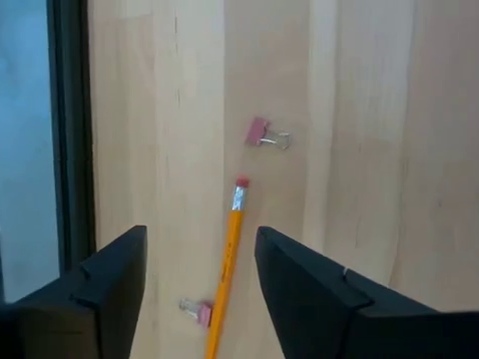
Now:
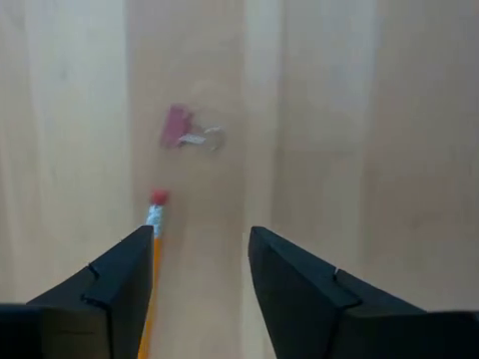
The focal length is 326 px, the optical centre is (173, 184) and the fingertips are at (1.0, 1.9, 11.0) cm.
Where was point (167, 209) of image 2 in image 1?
[249, 190]
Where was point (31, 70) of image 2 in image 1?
[157, 94]
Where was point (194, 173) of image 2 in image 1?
[270, 165]
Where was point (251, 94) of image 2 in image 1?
[313, 108]
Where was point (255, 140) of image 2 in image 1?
[315, 141]
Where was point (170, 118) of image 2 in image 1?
[253, 125]
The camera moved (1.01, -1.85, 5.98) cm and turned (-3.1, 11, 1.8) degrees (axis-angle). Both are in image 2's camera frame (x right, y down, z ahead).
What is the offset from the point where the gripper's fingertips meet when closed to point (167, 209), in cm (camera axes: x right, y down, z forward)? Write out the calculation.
Same point in image 1: (249, 190)
Lens distortion: small
Corrected for the turn = (249, 190) rotated by (3.1, -11, -1.8) degrees = (185, 171)
Disparity in y = 171 - 209 = -38 px
Pixels from centre = 171 - 184 = -13 px
Depth = (focal length * move down - pixels from centre * move ahead) / disparity = (326 * (-1.85) - (-13) * 5.98) / (-38) = (-603.1 - (-77.74)) / (-38) = -525.36 / (-38) = 13.8 cm
Right of the camera = (x - centre x) * depth / focal length = (167 - 173) * 13.8 / 326 = -0.3 cm
Down from the camera = (y - centre y) * depth / focal length = (209 - 184) * 13.8 / 326 = 1.1 cm
From the fingertips = (right, down, depth) - fingertips = (-0.3, 1.1, 13.8) - (1.0, 1.9, 11.0) = (-1.3, -0.8, 2.8) cm
Between the fingers? no
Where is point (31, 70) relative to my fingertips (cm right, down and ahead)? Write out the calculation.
Same point in image 1: (157, 94)
Lens distortion: small
Corrected for the turn = (157, 94) rotated by (3.1, -11, -1.8) degrees = (89, 73)
Disparity in x = 89 - 31 = 58 px
Pixels from centre = 89 - 173 = -84 px
Depth = (focal length * move right - pixels from centre * move ahead) / disparity = (326 * 1.01 - (-84) * 5.98) / 58 = (329.26 - (-502.32)) / 58 = 831.58 / 58 = 14.3 cm
Right of the camera = (x - centre x) * depth / focal length = (31 - 173) * 14.3 / 326 = -6.2 cm
Down from the camera = (y - centre y) * depth / focal length = (70 - 184) * 14.3 / 326 = -5.0 cm
From the fingertips = (right, down, depth) - fingertips = (-6.2, -5.0, 14.3) - (1.0, 1.9, 11.0) = (-7.2, -6.9, 3.3) cm
Between the fingers? no
